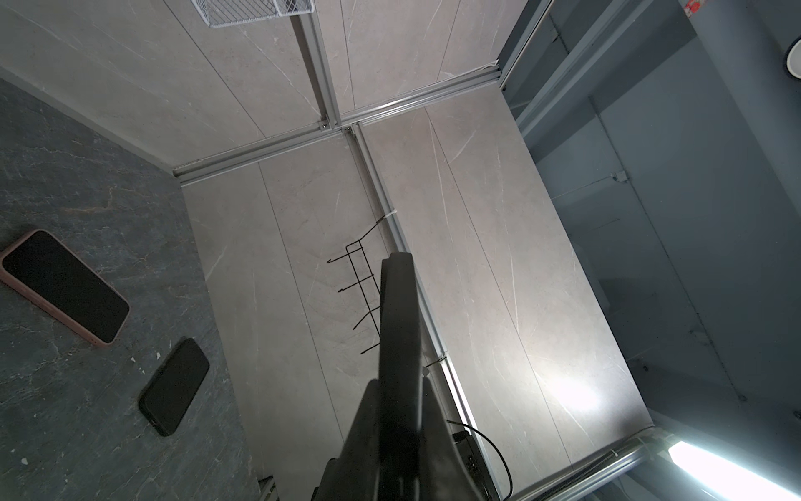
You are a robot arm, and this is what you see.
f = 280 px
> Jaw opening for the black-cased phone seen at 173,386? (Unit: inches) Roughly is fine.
3in, roughly.
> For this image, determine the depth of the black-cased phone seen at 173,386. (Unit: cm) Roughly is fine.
I'd say 46cm.
